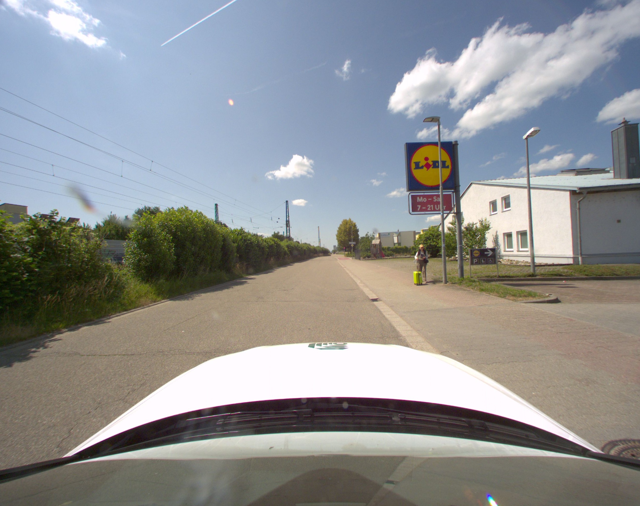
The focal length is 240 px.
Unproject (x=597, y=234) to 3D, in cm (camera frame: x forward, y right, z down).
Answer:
(1242, 1416, -90)

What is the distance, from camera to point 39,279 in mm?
5605

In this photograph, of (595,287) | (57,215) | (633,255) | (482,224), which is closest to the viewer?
(57,215)

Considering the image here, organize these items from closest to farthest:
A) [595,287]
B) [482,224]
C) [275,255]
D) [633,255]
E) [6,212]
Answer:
[6,212] → [595,287] → [633,255] → [482,224] → [275,255]

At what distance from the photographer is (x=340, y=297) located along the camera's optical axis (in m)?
8.04

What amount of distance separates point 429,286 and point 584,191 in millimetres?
10347

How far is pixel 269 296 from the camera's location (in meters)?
8.47

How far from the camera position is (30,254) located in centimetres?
545

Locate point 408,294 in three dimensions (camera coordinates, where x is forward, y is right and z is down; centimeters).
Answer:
(782, 275, 137)

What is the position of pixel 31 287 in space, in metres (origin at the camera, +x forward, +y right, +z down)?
(5.10, -6.23, 0.75)

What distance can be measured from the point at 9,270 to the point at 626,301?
13.1 m

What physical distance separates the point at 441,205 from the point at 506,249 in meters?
13.0

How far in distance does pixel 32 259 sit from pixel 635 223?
23.3 m

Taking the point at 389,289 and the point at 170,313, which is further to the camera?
the point at 389,289

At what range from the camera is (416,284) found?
9.71 metres

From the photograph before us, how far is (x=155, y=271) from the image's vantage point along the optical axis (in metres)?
9.00

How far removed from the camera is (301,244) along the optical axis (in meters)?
53.5

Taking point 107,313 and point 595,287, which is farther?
point 595,287

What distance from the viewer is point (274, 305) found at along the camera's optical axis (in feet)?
22.5

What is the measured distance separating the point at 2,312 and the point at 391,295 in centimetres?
927

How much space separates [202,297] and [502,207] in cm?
2107

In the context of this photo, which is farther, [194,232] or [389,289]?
[194,232]

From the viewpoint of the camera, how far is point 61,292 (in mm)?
6362
